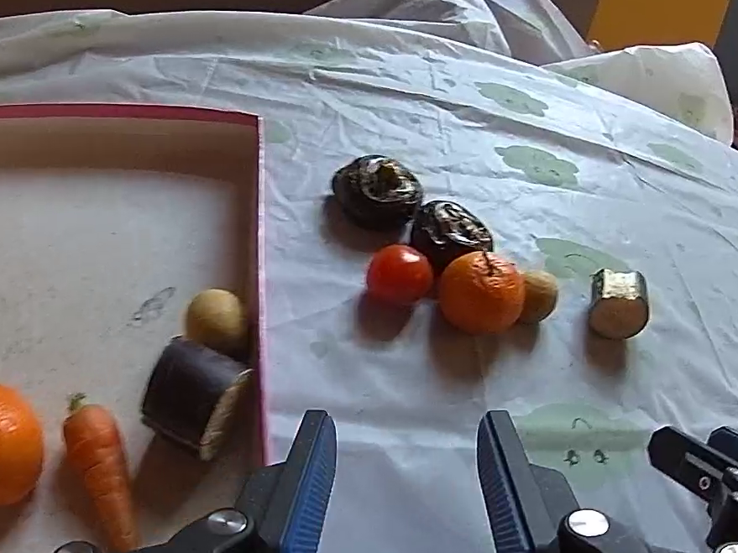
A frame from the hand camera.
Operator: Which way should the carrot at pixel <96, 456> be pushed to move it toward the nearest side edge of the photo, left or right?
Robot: left
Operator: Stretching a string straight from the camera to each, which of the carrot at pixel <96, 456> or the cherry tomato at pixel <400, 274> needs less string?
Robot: the carrot
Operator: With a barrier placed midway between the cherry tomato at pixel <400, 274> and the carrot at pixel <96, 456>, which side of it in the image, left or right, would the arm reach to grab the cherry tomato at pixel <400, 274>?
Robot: right
